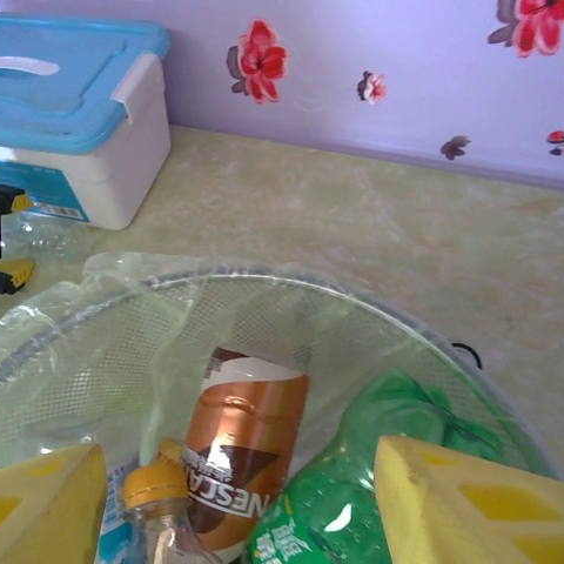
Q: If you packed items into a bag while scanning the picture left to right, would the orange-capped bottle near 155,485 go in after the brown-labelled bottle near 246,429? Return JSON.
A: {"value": "no"}
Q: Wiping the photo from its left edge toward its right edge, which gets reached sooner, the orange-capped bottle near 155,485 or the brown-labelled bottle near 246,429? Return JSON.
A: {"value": "the orange-capped bottle"}
